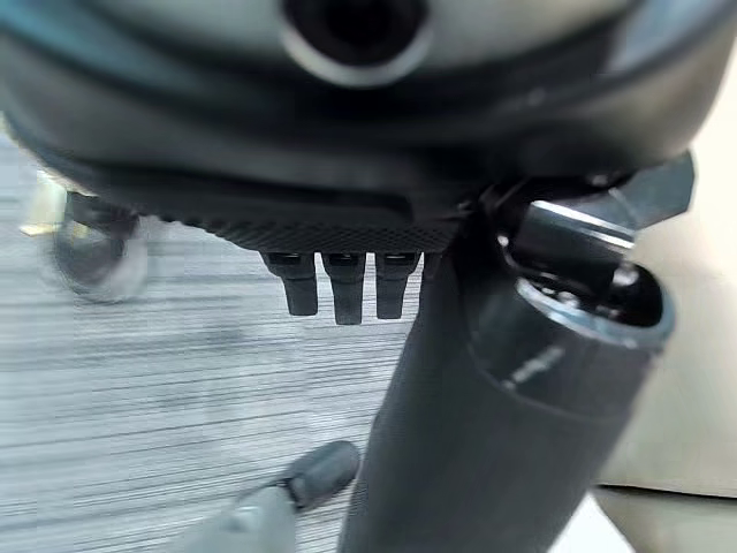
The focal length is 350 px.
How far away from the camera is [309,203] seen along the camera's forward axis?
6.3cm

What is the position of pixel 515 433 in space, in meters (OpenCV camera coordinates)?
(0.025, 0.027, 0.067)

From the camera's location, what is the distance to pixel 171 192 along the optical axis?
0.197 feet

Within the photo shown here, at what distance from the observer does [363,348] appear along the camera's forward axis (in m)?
0.591

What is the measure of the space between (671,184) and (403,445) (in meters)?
0.079

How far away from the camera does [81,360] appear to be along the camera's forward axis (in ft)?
1.666

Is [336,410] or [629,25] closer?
[629,25]

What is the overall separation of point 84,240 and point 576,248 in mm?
624

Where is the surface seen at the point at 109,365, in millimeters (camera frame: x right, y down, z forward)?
(-404, 111, 514)

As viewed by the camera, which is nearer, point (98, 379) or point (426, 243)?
point (426, 243)

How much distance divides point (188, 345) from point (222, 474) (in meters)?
0.198

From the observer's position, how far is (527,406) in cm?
6.3

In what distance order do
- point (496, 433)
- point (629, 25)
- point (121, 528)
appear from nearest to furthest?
1. point (629, 25)
2. point (496, 433)
3. point (121, 528)

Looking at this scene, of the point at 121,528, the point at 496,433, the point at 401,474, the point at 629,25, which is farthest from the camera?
the point at 121,528

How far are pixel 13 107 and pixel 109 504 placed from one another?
2.057ft

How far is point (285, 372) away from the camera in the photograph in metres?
0.559

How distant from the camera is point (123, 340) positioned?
524mm

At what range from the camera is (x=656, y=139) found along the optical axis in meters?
0.056

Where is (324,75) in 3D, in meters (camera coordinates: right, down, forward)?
(-0.008, -0.030, 0.048)

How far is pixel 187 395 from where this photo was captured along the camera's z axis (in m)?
0.525

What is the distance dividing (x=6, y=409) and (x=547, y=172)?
0.721 metres

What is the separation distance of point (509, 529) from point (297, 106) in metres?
0.095
